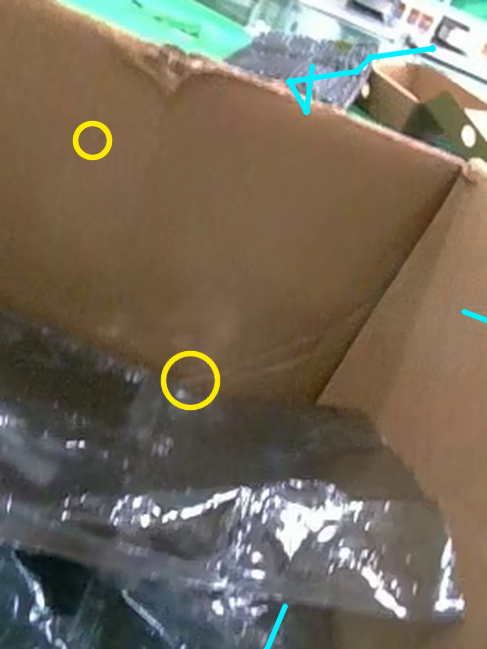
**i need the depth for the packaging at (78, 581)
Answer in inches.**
8.6

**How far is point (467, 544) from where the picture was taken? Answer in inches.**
7.1

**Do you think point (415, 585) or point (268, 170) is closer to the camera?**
point (415, 585)

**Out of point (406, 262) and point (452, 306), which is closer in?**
point (452, 306)

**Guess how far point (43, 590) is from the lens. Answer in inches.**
8.2

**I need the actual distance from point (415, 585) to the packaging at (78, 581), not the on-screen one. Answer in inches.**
4.1

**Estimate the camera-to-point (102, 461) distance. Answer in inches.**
8.2

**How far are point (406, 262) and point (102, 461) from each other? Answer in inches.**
5.5

